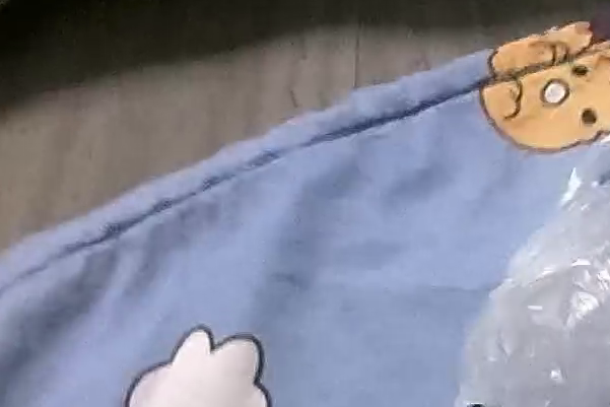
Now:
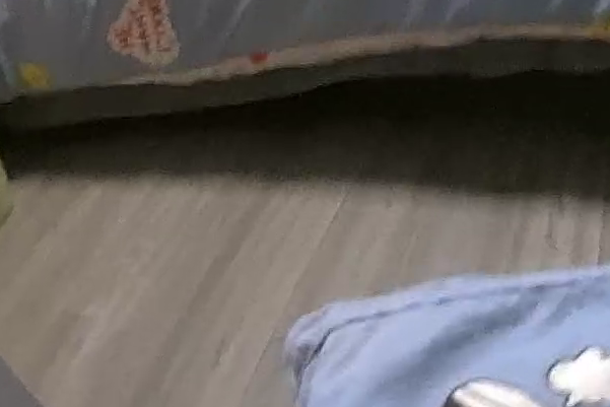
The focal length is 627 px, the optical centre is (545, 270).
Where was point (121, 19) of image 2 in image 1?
out of view
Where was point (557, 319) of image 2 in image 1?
[144, 284]
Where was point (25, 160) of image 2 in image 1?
out of view
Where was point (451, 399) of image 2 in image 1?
out of view
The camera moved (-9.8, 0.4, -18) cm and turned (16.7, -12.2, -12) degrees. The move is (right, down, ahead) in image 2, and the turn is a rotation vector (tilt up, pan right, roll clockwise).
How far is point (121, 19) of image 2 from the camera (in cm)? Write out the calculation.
Match in image 1: out of view, so can't triangulate
Estimated depth ~ 78.3 cm
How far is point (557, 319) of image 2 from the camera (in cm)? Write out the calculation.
Match in image 1: (144, 284)
Lens distortion: too large to triangulate
Estimated depth ~ 36.3 cm
